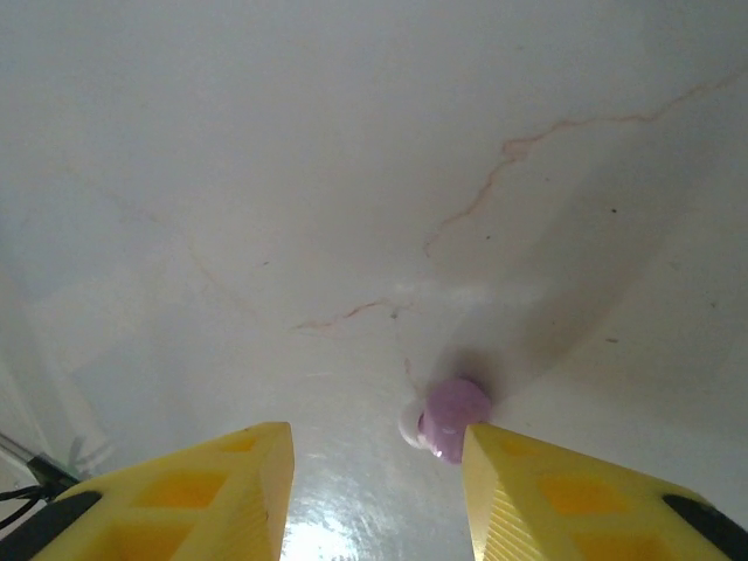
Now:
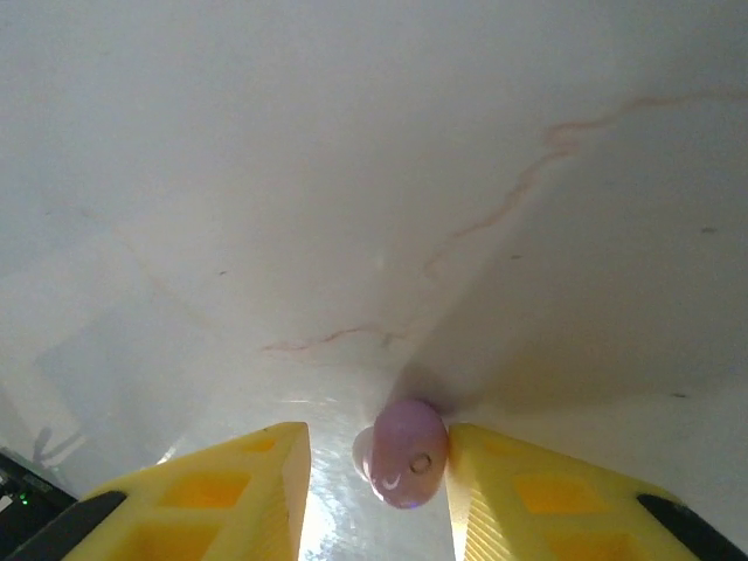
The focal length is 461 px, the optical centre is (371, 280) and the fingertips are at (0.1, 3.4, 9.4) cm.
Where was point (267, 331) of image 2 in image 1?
[299, 312]
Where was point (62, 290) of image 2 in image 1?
[124, 290]
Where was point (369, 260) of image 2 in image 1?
[380, 244]
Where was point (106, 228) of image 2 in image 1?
[170, 231]
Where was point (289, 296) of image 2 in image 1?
[318, 279]
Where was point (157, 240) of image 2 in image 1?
[211, 238]
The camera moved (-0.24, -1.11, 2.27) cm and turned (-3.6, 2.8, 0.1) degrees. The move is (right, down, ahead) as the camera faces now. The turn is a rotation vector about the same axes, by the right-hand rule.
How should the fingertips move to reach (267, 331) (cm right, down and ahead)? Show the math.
In image 1: (299, 312)
Lens distortion: small
Corrected for the turn = (299, 312) rotated by (3.6, -2.8, -0.1) degrees = (276, 283)
Parallax in y = 283 - 331 = -48 px
Pixels from centre = 283 - 280 = 3 px
Depth = (focal length * move down - pixels from centre * move ahead) / parallax = (461 * (-1.11) - 3 * 2.27) / (-48) = (-511.71 - 6.81) / (-48) = -518.52 / (-48) = 10.8 cm
Right of the camera = (x - centre x) * depth / focal length = (267 - 371) * 10.8 / 461 = -2.4 cm
Down from the camera = (y - centre y) * depth / focal length = (331 - 280) * 10.8 / 461 = 1.2 cm
From the fingertips = (right, down, depth) - fingertips = (-2.4, 1.2, 10.8) - (0.1, 3.4, 9.4) = (-2.5, -2.2, 1.4) cm
Between the fingers? no
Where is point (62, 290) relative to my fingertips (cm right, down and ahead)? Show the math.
In image 1: (124, 290)
Lens distortion: small
Corrected for the turn = (124, 290) rotated by (3.6, -2.8, -0.1) degrees = (94, 261)
Parallax in x = 94 - 62 = 32 px
Pixels from centre = 94 - 371 = -277 px
Depth = (focal length * move right - pixels from centre * move ahead) / parallax = (461 * (-0.24) - (-277) * 2.27) / 32 = (-110.64 - (-628.79)) / 32 = 518.15 / 32 = 16.2 cm
Right of the camera = (x - centre x) * depth / focal length = (62 - 371) * 16.2 / 461 = -10.9 cm
Down from the camera = (y - centre y) * depth / focal length = (290 - 280) * 16.2 / 461 = 0.4 cm
From the fingertips = (right, down, depth) - fingertips = (-10.9, 0.4, 16.2) - (0.1, 3.4, 9.4) = (-11.0, -3.0, 6.8) cm
Between the fingers? no
